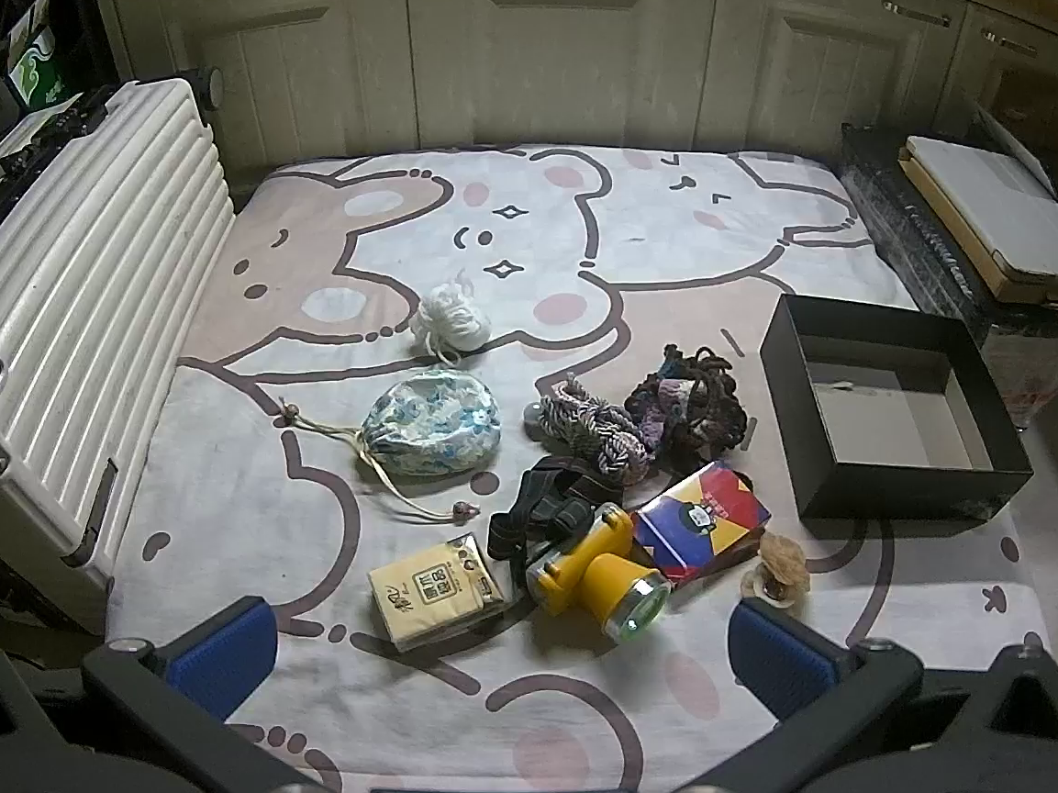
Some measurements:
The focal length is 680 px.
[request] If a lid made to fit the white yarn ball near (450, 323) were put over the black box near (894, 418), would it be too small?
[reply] Yes.
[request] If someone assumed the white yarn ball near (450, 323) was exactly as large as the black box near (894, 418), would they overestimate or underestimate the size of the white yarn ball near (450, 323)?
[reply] Overestimate.
